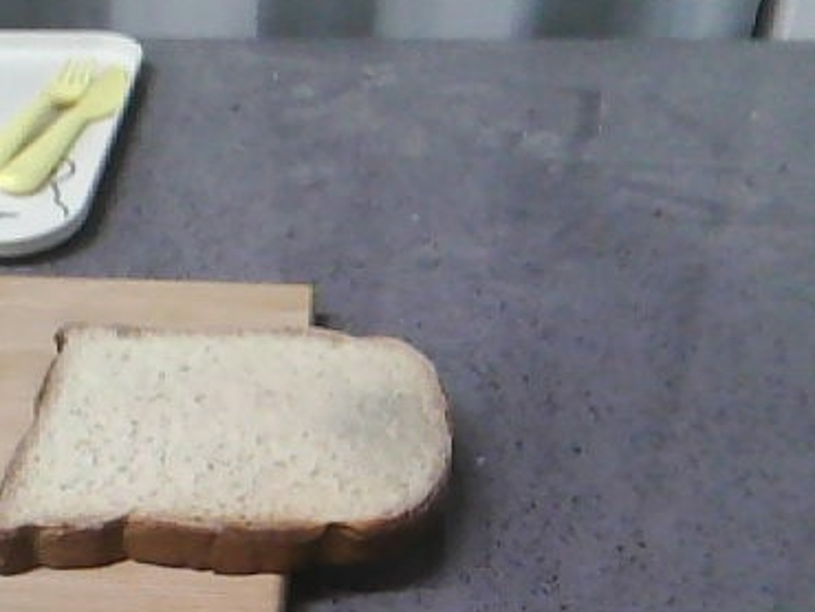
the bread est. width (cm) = 13.6
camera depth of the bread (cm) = 33.9
